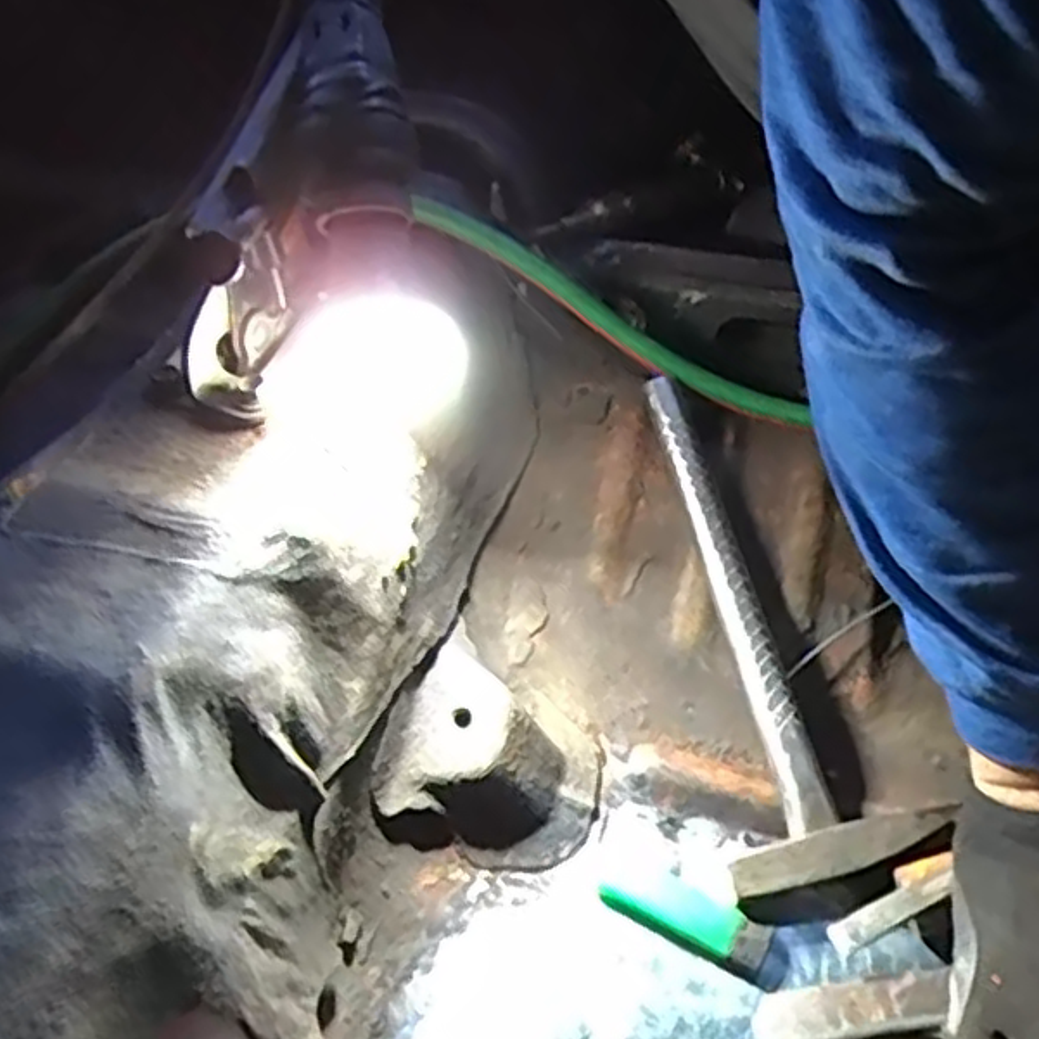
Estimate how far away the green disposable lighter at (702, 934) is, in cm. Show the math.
Endpoints: (603, 882), (782, 976)
Physical size ≈ 9.2 cm
Size in pixels = sqrt((782 - 603)^2 + (976 - 882)^2) = 202 px
Focal length ≈ 990 px
Depth = focal length * physical size / size in pixels = 990 * 9.2 / 202 = 45.1 cm
